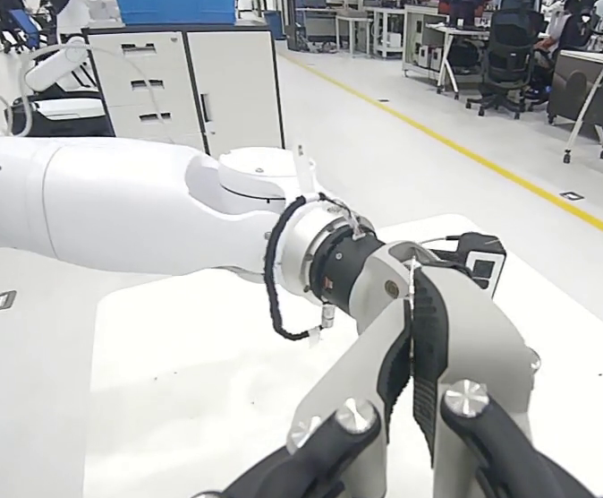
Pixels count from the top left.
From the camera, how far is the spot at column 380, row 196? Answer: 8.6 ft
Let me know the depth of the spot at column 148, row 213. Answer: 1.0 ft
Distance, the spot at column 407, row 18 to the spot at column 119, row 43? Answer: 13.4 ft
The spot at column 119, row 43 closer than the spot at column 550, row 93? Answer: Yes
